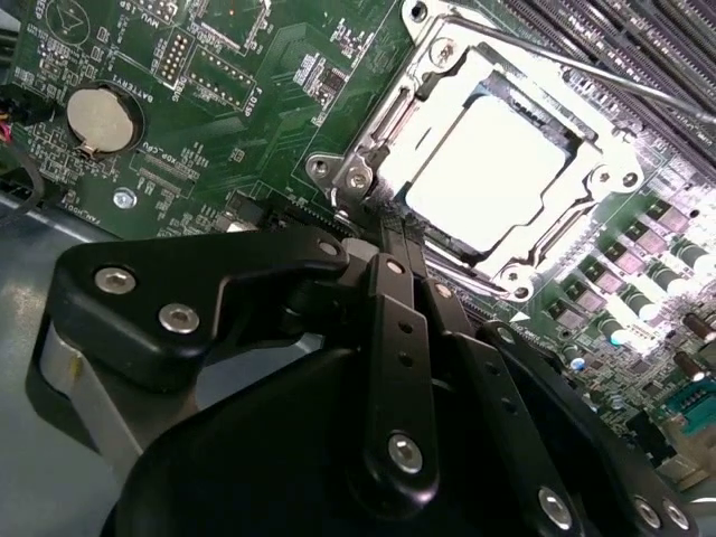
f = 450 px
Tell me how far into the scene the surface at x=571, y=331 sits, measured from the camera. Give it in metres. Somewhere near 0.188 metres.
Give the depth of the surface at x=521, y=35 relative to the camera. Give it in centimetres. Its depth is about 13.2 centimetres.
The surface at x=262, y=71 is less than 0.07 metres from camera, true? No
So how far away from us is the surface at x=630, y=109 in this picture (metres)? Estimated at 0.143 metres.
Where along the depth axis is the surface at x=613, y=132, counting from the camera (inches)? Around 5.8 inches.
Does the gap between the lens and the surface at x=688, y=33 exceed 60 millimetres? Yes
